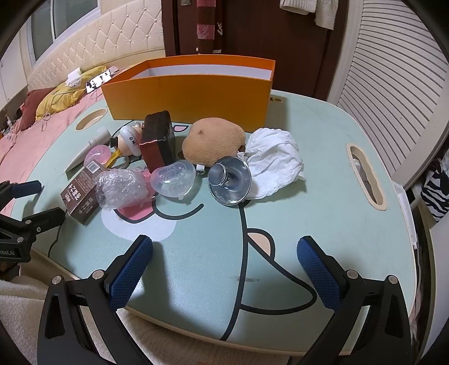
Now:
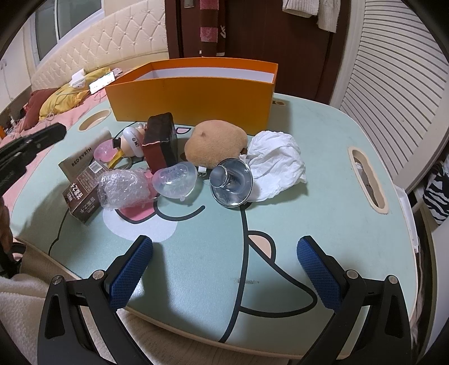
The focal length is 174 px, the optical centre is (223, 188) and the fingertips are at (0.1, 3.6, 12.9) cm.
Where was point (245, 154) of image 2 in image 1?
[243, 151]
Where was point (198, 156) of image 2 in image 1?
[196, 154]
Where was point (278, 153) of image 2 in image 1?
[276, 150]
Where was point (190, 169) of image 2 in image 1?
[188, 167]
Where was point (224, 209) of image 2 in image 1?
[223, 207]
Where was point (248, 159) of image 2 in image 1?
[246, 157]
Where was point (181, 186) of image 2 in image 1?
[179, 184]
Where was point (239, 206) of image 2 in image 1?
[237, 204]
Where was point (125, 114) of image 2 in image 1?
[122, 113]
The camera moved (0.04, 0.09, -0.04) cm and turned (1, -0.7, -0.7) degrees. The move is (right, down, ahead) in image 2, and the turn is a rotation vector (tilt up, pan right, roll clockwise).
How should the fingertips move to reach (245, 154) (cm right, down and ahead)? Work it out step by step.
Same point in image 1: (243, 151)
Lens distortion: small
With the camera's turn undone = (243, 151) rotated by (-1, 0.7, 0.7) degrees = (246, 154)
Shift in x = 246 − 245 = 1 px, too small to triangulate
Depth ≈ 15.0 cm
Right of the camera = (x − centre x) × depth ÷ focal length = (245 − 223) × 15.0 ÷ 174 = 1.9 cm
Down from the camera = (y − centre y) × depth ÷ focal length = (154 − 188) × 15.0 ÷ 174 = -2.9 cm
Offset = (right, down, depth) − fingertips = (1.9, -2.9, 15.0) − (0.1, 3.6, 12.9) = (1.8, -6.5, 2.1) cm
Between the fingers? no
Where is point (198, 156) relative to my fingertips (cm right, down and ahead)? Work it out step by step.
Same point in image 1: (196, 154)
Lens distortion: small
With the camera's turn undone = (196, 154) rotated by (-1, 0.7, 0.7) degrees = (199, 157)
Shift in x = 199 − 198 = 1 px, too small to triangulate
Depth ≈ 14.1 cm
Right of the camera = (x − centre x) × depth ÷ focal length = (198 − 223) × 14.1 ÷ 174 = -2.0 cm
Down from the camera = (y − centre y) × depth ÷ focal length = (156 − 188) × 14.1 ÷ 174 = -2.6 cm
Offset = (right, down, depth) − fingertips = (-2.0, -2.6, 14.1) − (0.1, 3.6, 12.9) = (-2.1, -6.2, 1.2) cm
Between the fingers? no
